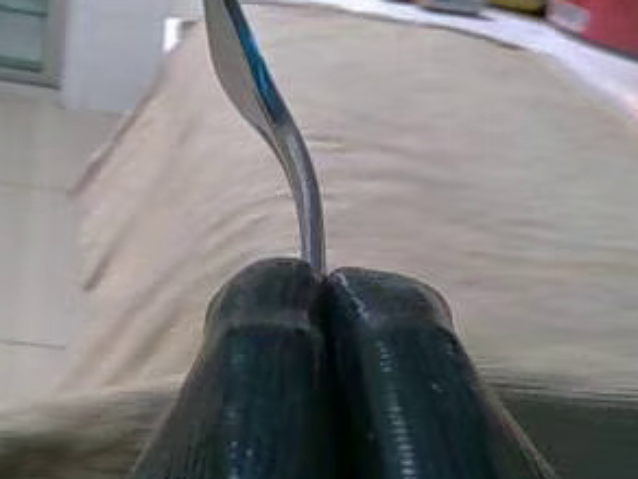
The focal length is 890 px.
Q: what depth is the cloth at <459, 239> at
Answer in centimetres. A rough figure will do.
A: Roughly 26 centimetres from the viewpoint.
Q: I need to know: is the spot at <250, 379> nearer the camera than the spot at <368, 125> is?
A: Yes.
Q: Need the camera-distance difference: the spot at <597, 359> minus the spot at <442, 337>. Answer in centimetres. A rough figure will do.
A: The gap is 14 centimetres.
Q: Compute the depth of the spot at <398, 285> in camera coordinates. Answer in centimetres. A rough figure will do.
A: Close to 9 centimetres.
